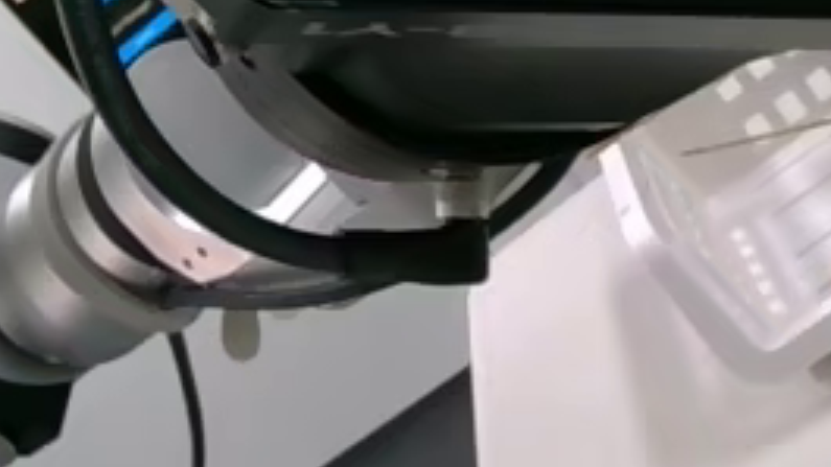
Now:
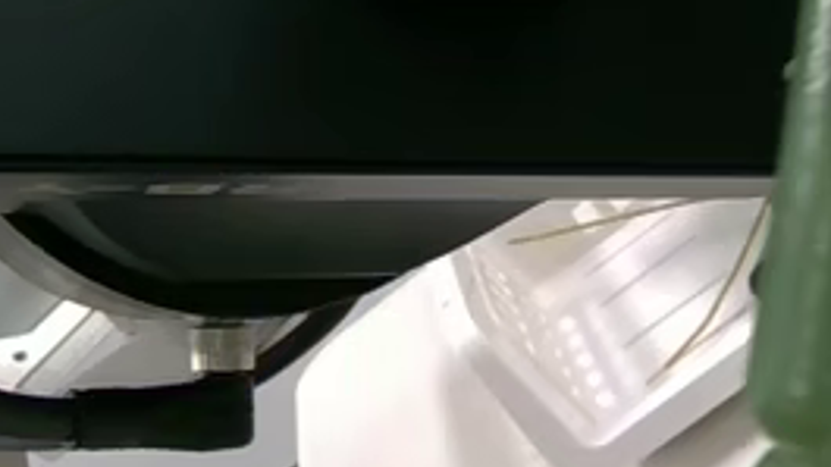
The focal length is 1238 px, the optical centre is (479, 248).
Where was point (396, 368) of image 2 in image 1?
[568, 275]
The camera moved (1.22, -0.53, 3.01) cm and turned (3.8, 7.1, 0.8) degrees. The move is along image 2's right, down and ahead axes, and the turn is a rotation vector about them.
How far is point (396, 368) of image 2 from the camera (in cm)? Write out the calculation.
In image 1: (568, 275)
Lens distortion: small
Corrected for the turn = (568, 275) rotated by (-3.8, -7.1, -0.8) degrees = (415, 357)
Parallax in x = 415 - 396 = 19 px
Pixels from centre = 415 - 479 = -64 px
Depth = (focal length × move right - pixels from centre × move ahead) / parallax = (1238 × 1.22 - (-64) × 3.01) / 19 = (1510.36 - (-192.64)) / 19 = 1703 / 19 = 89.6 cm
